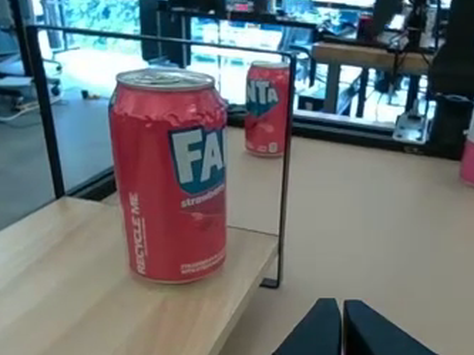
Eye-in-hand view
What's the actual width across the red can @ (170,174)?

approx. 63 mm

